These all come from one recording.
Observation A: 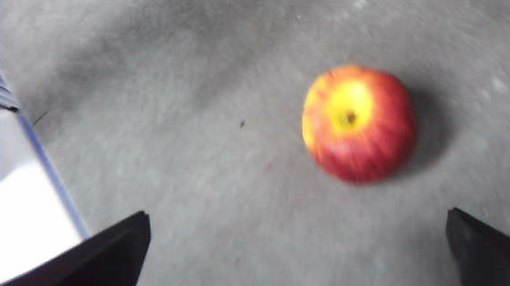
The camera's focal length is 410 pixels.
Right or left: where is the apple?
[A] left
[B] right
[B]

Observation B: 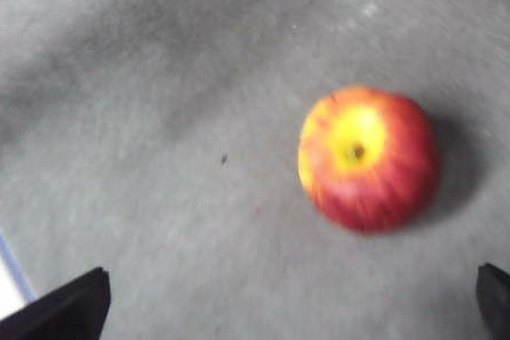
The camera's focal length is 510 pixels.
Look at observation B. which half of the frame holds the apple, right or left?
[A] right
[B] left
[A]

